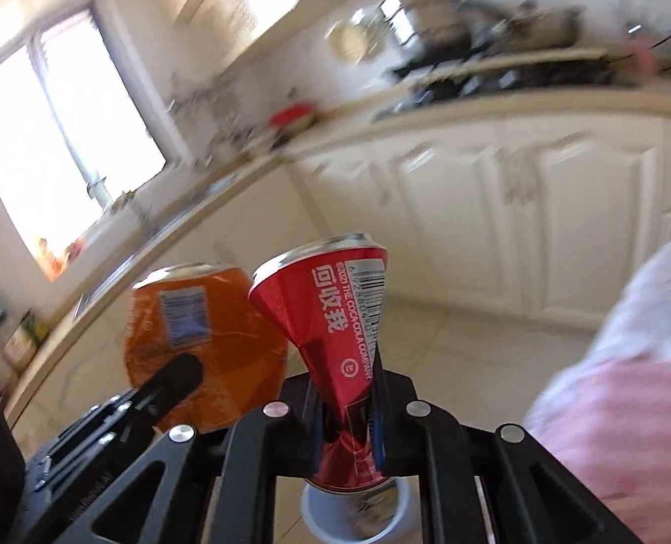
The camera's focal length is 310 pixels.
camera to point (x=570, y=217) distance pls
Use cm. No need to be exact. It's 59 cm away.
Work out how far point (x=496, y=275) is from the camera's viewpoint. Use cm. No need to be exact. Maybe 88 cm.
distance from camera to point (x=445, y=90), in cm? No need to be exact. The camera is 76 cm from point (x=445, y=90).
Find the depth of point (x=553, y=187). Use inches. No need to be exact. Point (x=553, y=187) sits about 23 in away.
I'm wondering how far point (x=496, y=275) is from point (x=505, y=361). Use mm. I'd say 296 mm.
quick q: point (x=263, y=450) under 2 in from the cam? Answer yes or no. no
